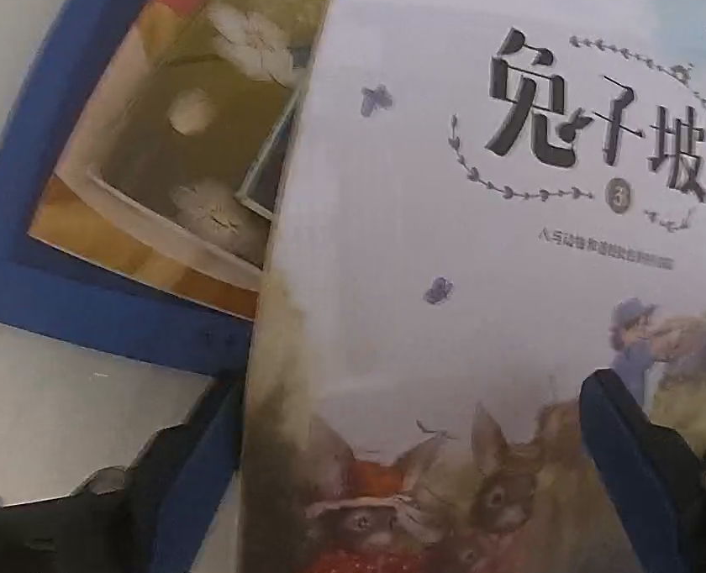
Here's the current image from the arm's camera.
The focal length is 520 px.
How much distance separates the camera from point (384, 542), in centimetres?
10.7 centimeters

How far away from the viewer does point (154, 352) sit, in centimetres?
10.7 centimeters

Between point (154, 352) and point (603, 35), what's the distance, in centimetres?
13.4 centimeters

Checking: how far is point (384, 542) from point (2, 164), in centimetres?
12.6 centimeters

